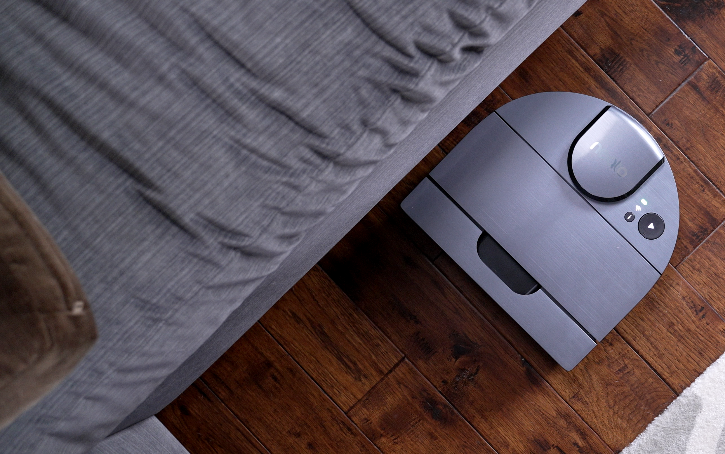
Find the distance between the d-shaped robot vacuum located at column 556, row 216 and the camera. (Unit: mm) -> 760 millimetres
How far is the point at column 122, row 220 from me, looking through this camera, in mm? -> 502 millimetres
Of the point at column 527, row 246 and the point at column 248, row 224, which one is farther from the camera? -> The point at column 527, row 246
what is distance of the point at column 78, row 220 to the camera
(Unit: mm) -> 498 millimetres
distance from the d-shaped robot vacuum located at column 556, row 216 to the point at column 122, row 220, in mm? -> 553 millimetres
